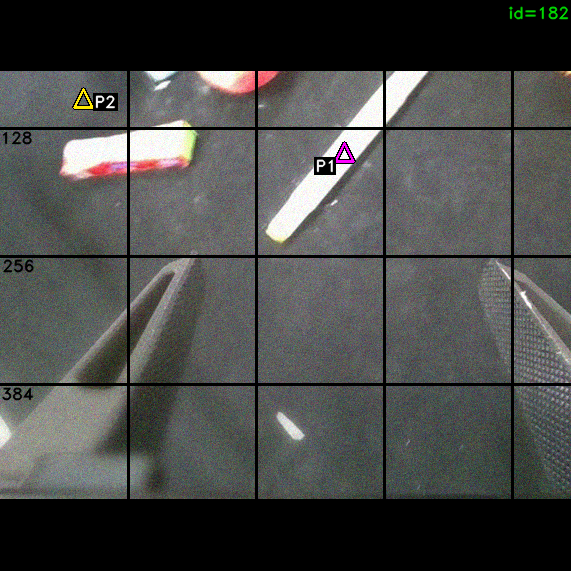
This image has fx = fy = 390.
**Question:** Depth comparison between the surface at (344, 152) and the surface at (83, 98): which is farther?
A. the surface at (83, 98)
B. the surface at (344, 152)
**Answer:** A.

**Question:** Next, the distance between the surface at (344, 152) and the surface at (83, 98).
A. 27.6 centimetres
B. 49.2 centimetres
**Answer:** A.

